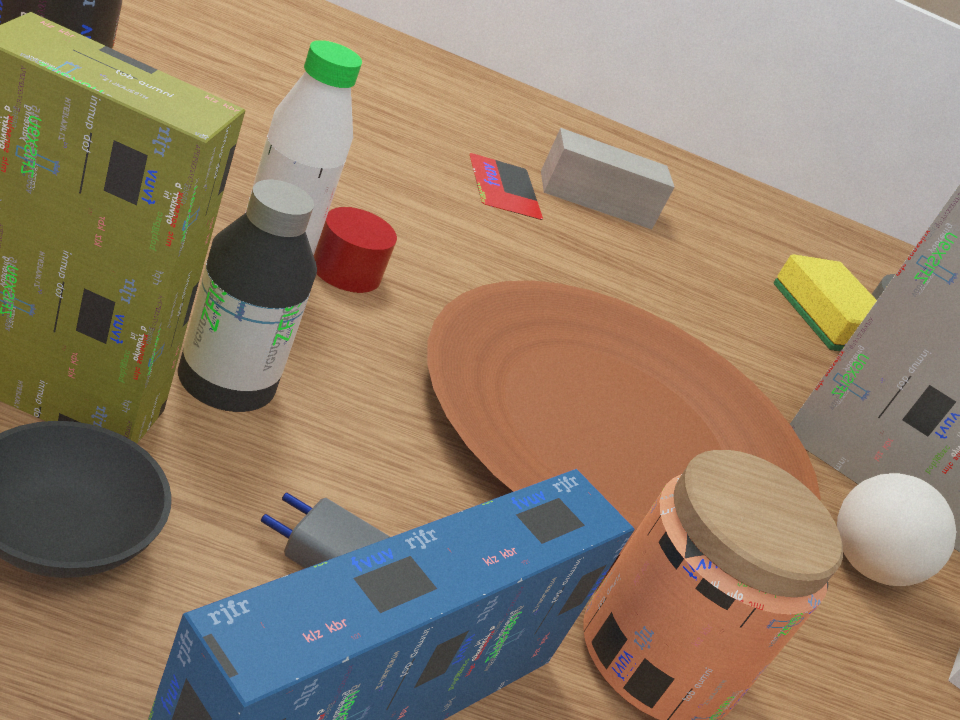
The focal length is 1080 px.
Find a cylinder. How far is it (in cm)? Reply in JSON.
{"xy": [354, 249], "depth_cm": 67.6}
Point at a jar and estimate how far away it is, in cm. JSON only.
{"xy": [711, 586], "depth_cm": 45.7}
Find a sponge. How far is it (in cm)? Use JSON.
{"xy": [825, 297], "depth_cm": 89.4}
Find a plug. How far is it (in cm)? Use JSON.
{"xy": [323, 532], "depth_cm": 49.6}
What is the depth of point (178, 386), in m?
0.566
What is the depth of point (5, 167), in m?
0.444
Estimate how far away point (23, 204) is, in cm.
45.1
